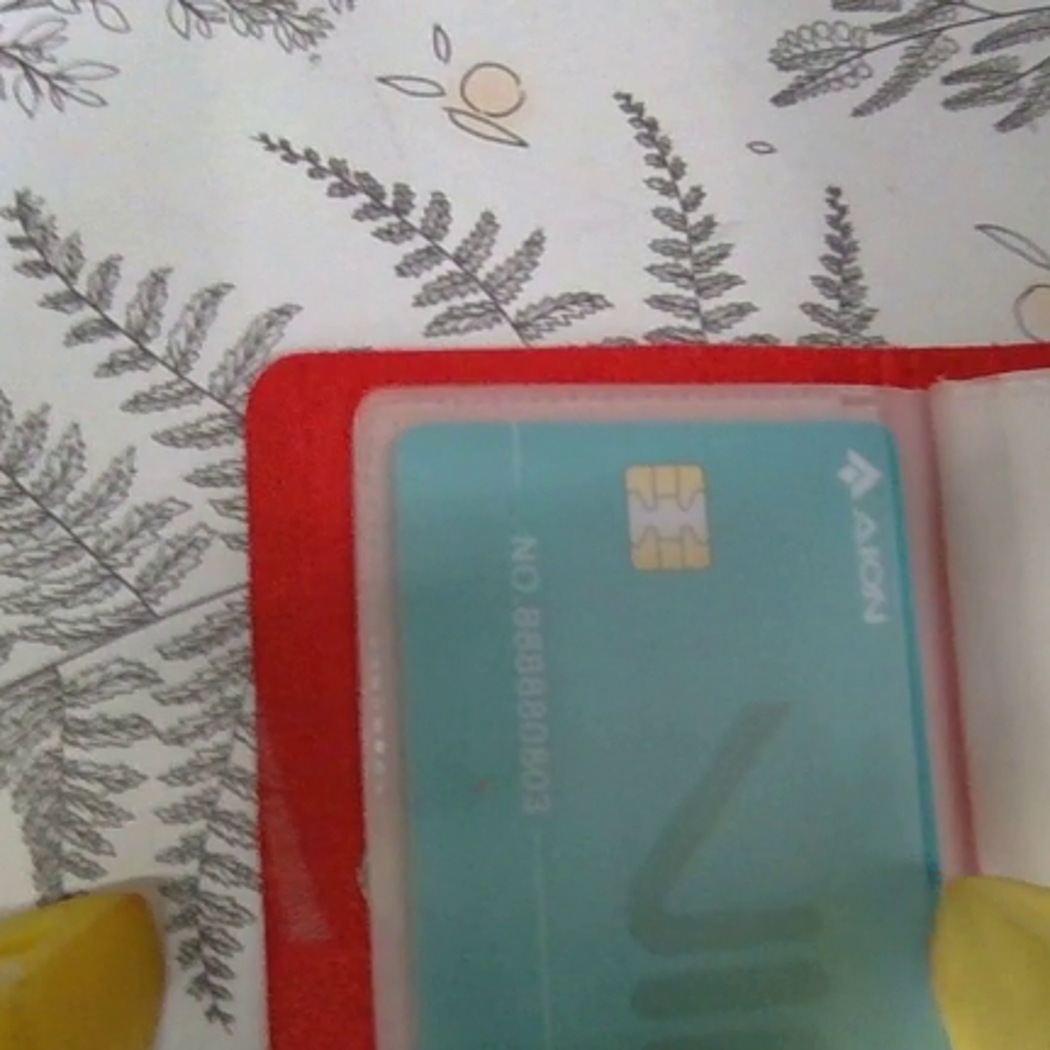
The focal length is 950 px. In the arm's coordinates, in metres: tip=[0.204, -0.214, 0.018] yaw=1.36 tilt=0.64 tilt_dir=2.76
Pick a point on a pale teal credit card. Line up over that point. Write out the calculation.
Pale teal credit card: pixel (673, 817)
Spot straight below the gripper: (540, 927)
Gap right in the image: about 0.014 m
Gap up in the image: about 0.010 m
Image right, in the arm's axes = (cos(yaw), sin(yaw)) = (cos(1.36), sin(1.36)) = (0.209, 0.978)
Image up, in the arm's axes = (-sin(yaw), cos(yaw)) = (-0.978, 0.209)
Move = gap right * image right + gap up * image up = 0.014 * (0.209, 0.978) + 0.010 * (-0.978, 0.209) = (-0.007, 0.016) m
Target = tip + move = (0.204, -0.214) + (-0.007, 0.016) = (0.197, -0.198) m
Length of the move = sqrt((-0.007)^2 + 0.016^2) = 0.017 m
Lined up before moving (within 0.02 m)? 0.017 < 0.02, so yes
